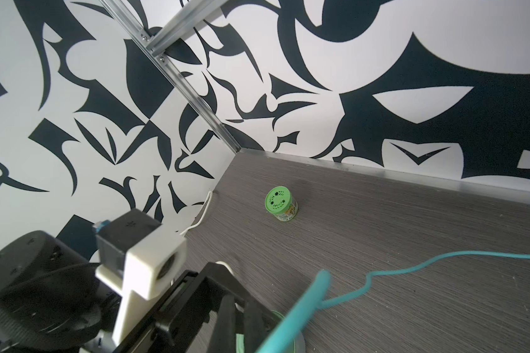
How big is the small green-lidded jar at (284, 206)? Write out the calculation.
Actual size ≈ 8.1 cm
Edge pixels: (269, 191), (294, 216)
Size in the image = √((294 - 269)² + (216 - 191)²) = 35 px
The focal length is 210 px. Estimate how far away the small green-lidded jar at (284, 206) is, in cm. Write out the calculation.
Depth = focal length · actual size / size in the image = 210 · 8.1 / 35 = 48.6 cm
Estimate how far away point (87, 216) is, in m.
0.600
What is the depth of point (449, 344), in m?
0.278
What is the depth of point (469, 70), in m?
0.253
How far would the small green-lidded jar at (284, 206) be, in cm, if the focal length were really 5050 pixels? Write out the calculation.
Depth = focal length · actual size / size in the image = 5050 · 8.1 / 35 = 1168.7 cm
